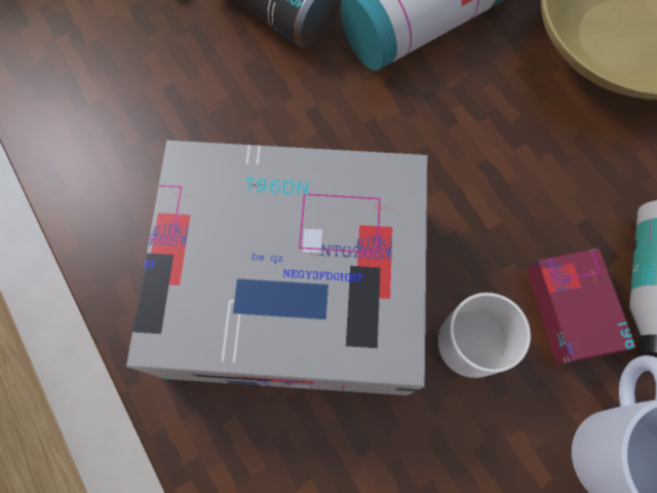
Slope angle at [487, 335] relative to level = 0°
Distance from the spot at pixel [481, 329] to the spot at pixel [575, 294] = 0.074 meters
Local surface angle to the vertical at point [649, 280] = 34°
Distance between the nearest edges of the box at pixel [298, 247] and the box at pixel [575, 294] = 0.095 meters
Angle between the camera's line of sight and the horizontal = 72°
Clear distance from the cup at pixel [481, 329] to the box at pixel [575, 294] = 0.032 meters
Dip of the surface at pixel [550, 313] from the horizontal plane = 89°
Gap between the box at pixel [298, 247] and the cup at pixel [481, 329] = 0.023 meters
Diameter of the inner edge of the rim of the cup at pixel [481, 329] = 0.051 meters
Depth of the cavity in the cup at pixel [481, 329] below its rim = 0.051 meters
